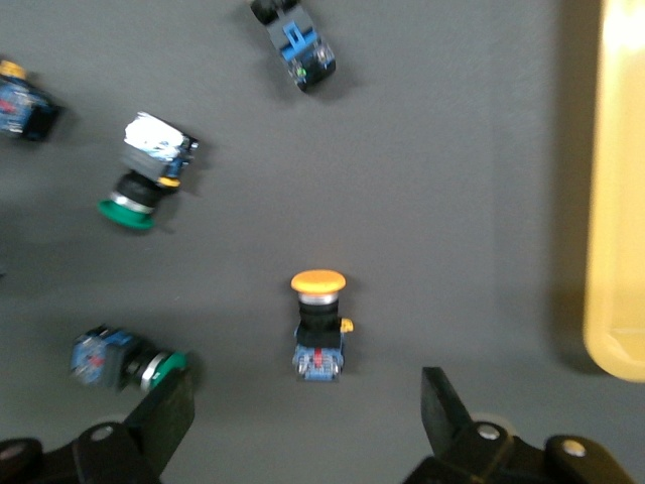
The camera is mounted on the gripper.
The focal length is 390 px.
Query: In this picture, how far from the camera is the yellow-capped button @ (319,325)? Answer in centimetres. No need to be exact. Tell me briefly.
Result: Maybe 28cm.
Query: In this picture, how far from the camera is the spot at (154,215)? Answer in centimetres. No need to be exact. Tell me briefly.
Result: Maybe 30cm.
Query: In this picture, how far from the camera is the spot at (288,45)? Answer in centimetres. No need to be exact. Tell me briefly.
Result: Maybe 25cm.
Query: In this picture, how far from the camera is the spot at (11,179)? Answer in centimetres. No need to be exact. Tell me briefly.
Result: Maybe 30cm.
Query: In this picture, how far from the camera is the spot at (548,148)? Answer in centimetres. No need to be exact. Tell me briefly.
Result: Maybe 27cm.
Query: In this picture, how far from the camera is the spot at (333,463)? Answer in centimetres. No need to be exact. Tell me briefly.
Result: Maybe 32cm.
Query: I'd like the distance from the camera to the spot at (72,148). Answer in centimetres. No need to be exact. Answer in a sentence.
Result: The spot at (72,148) sits about 30cm away.
